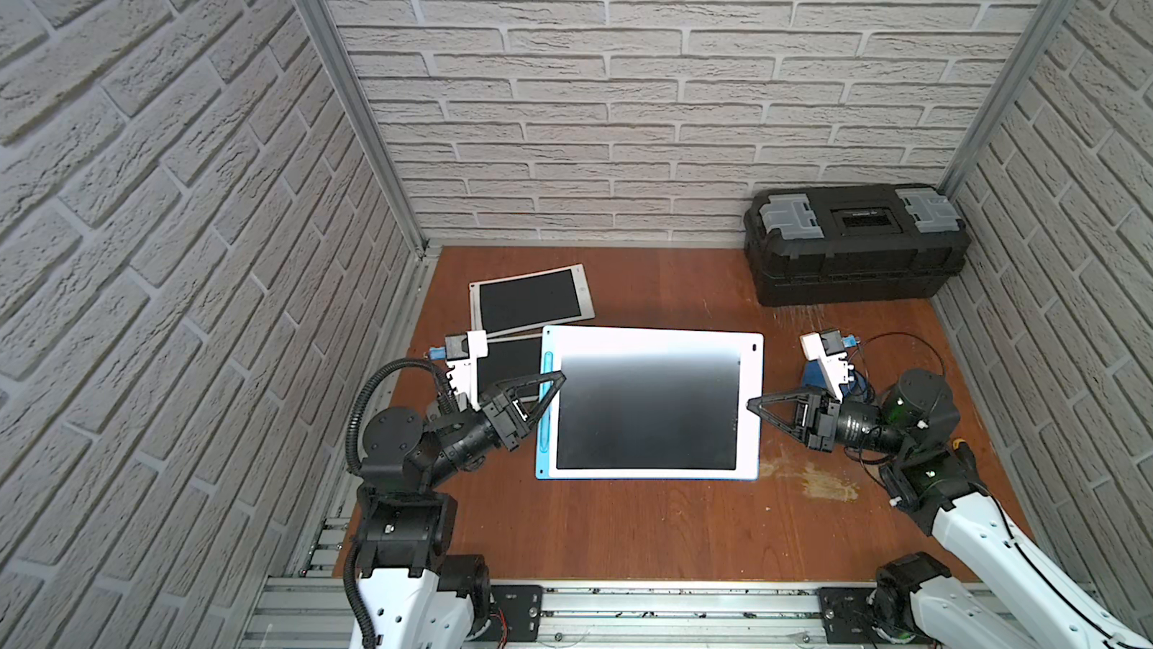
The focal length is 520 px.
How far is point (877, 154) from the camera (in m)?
1.088
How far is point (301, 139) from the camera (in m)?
0.841
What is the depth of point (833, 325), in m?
1.091
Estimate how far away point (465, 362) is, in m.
0.597
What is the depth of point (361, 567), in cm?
50.2
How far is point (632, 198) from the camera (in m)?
1.180
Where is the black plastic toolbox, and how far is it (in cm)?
(863, 243), 100.1 cm
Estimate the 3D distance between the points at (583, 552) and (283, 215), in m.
0.693
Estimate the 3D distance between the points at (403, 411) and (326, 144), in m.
0.627
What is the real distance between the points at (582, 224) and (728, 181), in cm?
35.7
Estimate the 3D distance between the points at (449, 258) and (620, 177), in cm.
44.1
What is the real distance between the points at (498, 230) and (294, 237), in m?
0.468
